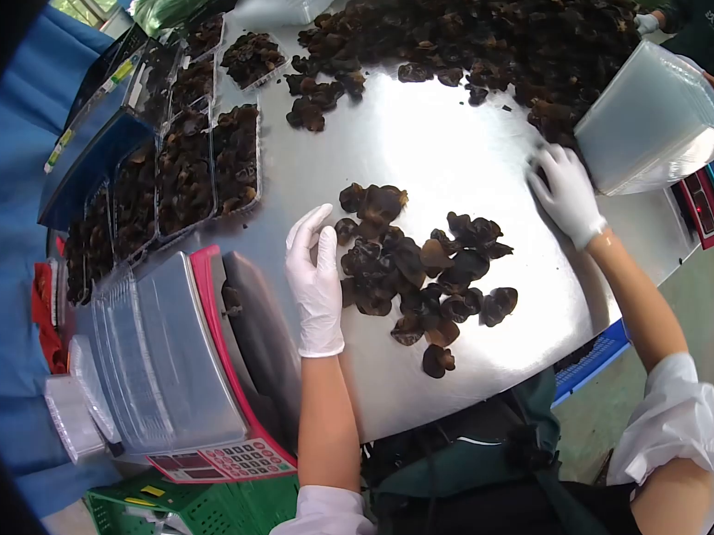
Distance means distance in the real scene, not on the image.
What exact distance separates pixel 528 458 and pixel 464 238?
0.283 meters

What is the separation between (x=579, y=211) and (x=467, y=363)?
0.239 metres

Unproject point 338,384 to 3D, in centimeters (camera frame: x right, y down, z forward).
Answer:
(-2.2, 12.8, 29.2)

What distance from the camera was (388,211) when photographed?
33.6 cm

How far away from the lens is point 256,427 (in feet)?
0.875

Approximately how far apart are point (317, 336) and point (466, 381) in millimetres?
187

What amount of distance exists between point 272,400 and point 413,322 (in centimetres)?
21.2

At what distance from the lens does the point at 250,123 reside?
388mm

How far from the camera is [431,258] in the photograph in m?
0.310

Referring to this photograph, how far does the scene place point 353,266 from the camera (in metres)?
0.327

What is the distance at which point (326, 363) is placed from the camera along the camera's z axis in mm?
295

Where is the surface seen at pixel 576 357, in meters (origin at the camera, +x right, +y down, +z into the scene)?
(0.874, 0.369, 0.844)

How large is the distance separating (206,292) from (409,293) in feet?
0.790

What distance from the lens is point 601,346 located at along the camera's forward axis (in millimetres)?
814

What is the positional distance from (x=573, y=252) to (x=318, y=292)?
0.337 metres

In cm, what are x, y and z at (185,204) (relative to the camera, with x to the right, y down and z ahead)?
(-25.0, -8.9, 34.7)

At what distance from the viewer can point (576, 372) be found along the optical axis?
79.9 cm

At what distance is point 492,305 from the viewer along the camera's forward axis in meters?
0.312
